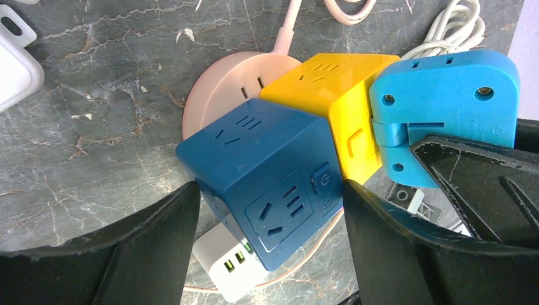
Seen from the camera, is the motion right or left when the hand shifts sideways from where the yellow cube socket @ [324, 87] is to where the plug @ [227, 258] is?
Answer: left
Towing the blue cube socket @ [259, 159] and the plug away from the lens together, is the blue cube socket @ [259, 159] the trailing one?
Answer: yes
Considering only the plug and the blue cube socket @ [259, 159], is the blue cube socket @ [259, 159] in the foreground or the background?
Answer: the foreground
Reading the picture like a line of English text, which of the plug or the yellow cube socket @ [324, 87] would you reach last?
Answer: the yellow cube socket
